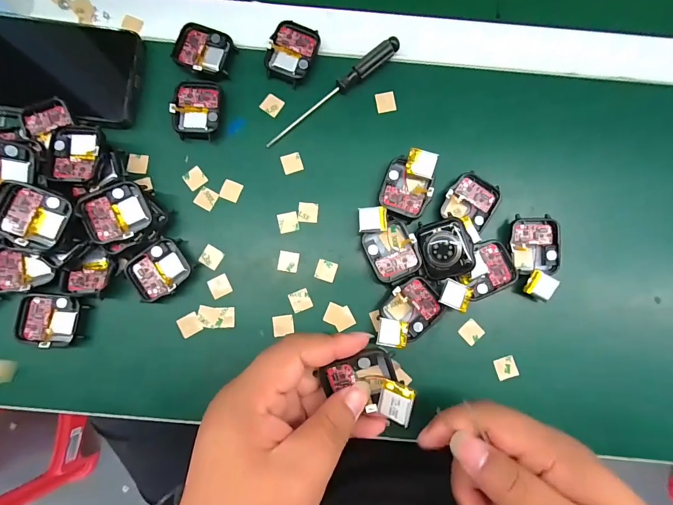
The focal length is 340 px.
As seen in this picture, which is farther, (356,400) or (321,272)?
(321,272)

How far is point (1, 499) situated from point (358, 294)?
94.2 centimetres

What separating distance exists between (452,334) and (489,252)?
0.068 m

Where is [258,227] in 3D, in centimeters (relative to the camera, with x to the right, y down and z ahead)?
(-6.2, -2.0, 27.1)

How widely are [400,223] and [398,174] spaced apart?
0.123 feet

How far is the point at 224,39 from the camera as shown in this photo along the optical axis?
27.7cm

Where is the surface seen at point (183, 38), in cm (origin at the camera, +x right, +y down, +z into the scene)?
(-12.4, -17.2, 27.8)

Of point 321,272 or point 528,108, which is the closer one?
point 321,272

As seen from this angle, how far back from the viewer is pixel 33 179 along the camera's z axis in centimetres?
24.1

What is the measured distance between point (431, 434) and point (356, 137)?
21.8cm

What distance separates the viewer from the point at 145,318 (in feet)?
0.855

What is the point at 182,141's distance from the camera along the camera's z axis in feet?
0.905

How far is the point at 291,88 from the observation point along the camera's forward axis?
0.919 ft

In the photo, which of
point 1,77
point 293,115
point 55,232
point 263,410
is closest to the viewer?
point 263,410

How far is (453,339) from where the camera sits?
26.3 centimetres

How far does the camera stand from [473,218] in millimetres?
264

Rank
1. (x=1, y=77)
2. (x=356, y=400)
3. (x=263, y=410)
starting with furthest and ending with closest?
1. (x=1, y=77)
2. (x=356, y=400)
3. (x=263, y=410)

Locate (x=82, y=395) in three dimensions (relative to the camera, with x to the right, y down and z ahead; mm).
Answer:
(-193, 109, 262)

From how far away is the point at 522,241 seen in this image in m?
0.262

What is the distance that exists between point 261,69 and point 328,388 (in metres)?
0.246

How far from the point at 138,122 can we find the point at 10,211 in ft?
0.355

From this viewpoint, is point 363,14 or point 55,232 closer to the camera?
point 55,232

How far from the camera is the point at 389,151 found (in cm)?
27.7
